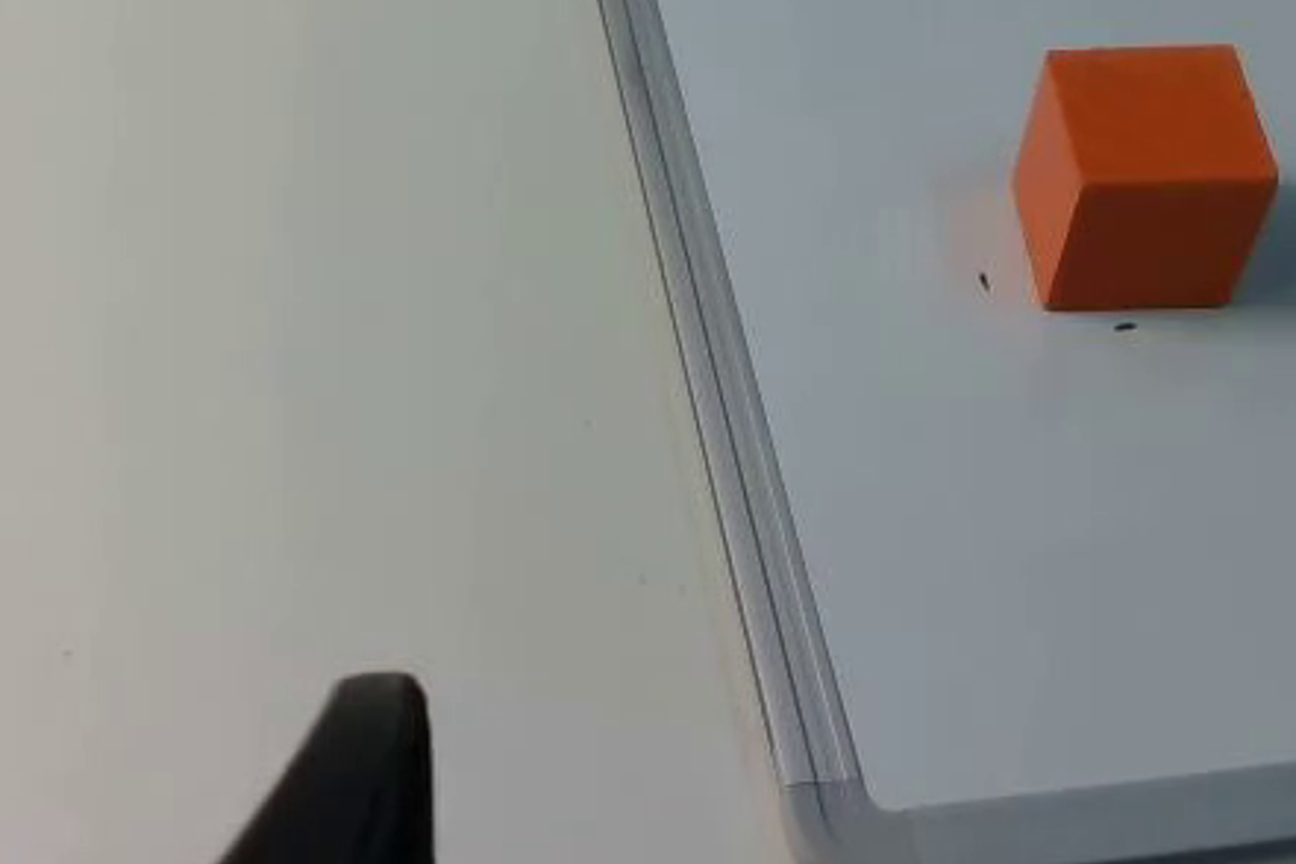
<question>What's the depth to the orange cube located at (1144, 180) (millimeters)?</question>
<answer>Its depth is about 439 mm.</answer>
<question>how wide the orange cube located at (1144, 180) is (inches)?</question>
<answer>3 in, roughly.</answer>
